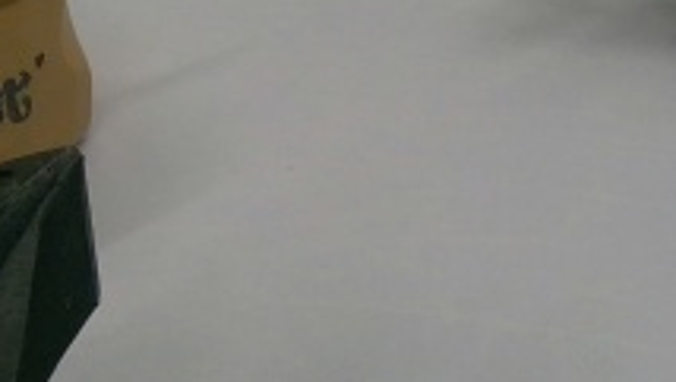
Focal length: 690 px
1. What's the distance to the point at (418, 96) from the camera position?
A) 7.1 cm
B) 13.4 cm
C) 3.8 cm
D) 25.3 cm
D
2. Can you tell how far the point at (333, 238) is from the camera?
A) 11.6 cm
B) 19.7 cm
B
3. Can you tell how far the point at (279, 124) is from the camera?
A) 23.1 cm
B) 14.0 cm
A
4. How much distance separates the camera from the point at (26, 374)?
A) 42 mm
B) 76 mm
B
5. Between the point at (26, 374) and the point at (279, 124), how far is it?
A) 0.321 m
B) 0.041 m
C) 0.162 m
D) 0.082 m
C
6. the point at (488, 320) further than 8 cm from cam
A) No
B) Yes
B
